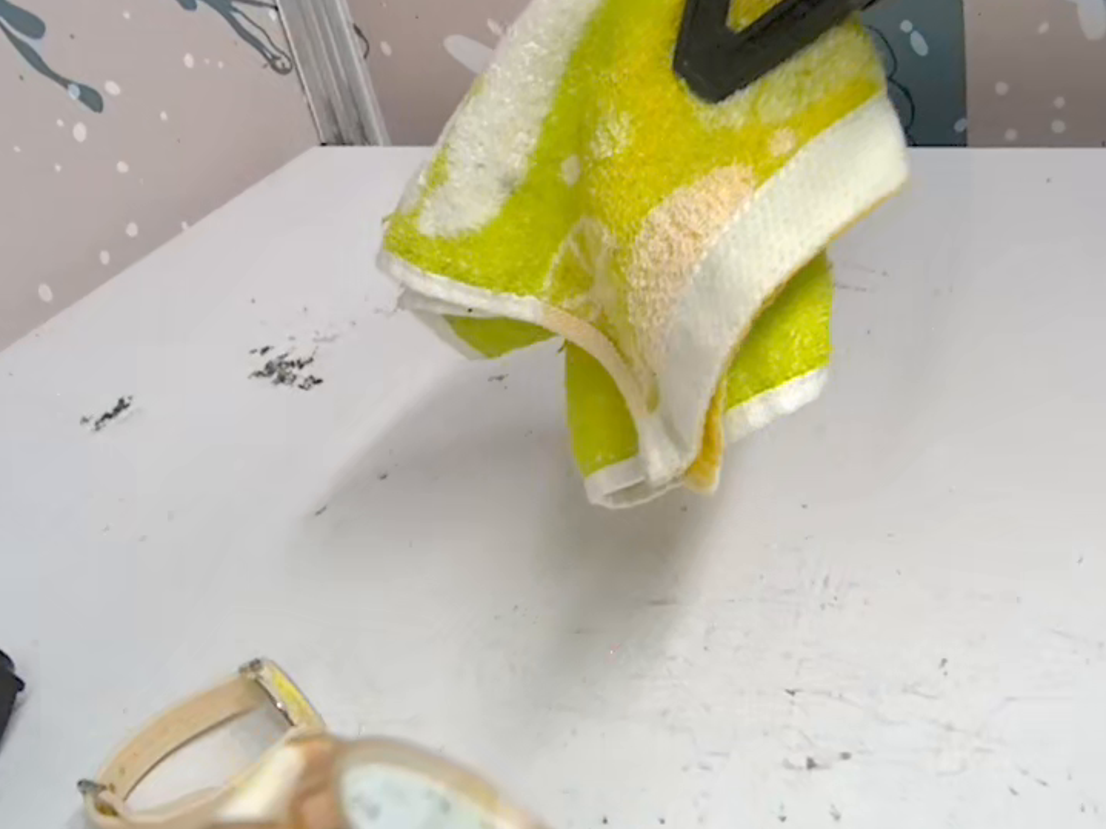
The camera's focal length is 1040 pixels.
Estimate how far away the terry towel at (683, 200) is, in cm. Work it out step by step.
True span ≈ 11.6 cm
Edges: (514, 24), (830, 353)
Apparent span = sqrt((830 - 514)^2 + (353 - 24)^2) = 456 px
Distance = focal length * true span / apparent span = 1040 * 11.6 / 456 = 26.5 cm
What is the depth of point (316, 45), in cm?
85.4
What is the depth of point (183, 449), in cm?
49.8
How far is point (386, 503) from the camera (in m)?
0.435
